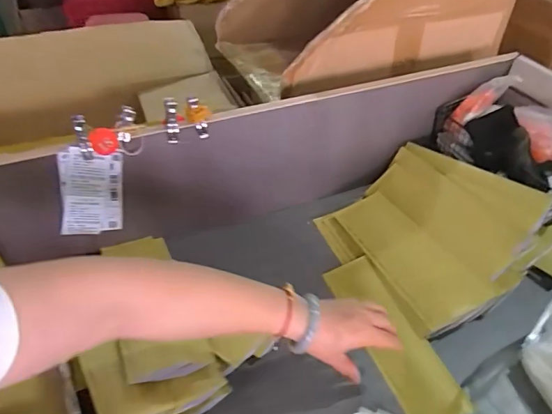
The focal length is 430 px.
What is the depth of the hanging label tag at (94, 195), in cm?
60.5
